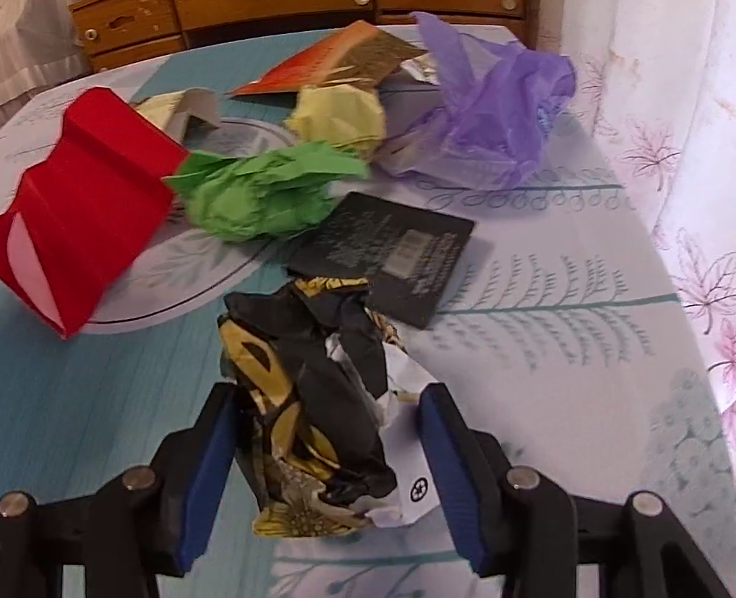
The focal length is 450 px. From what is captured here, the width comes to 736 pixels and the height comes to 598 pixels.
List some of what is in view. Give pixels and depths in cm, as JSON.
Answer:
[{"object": "black wrapper", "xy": [314, 402], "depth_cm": 10.1}]

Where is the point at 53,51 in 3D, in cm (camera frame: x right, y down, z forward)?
(-79.2, -62.9, 78.5)

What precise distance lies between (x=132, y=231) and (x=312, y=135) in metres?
0.10

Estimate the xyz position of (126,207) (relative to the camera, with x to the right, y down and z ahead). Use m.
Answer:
(-0.117, -0.044, 0.189)

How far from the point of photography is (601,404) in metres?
0.14

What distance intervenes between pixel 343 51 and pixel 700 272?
1.052 ft

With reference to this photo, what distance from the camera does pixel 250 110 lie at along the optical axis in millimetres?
282

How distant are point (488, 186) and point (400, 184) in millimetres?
51

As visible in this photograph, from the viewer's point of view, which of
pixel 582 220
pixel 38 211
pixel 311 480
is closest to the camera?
pixel 311 480

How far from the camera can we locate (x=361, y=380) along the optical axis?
107 mm

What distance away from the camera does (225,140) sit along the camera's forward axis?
0.850 ft

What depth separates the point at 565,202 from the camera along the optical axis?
0.20 metres

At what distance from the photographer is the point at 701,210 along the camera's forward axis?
26.7 centimetres

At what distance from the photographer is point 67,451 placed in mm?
130

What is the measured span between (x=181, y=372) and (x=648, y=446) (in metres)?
0.17

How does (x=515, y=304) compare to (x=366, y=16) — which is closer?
(x=515, y=304)

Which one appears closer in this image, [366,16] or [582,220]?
[582,220]

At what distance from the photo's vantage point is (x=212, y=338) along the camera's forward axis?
165mm
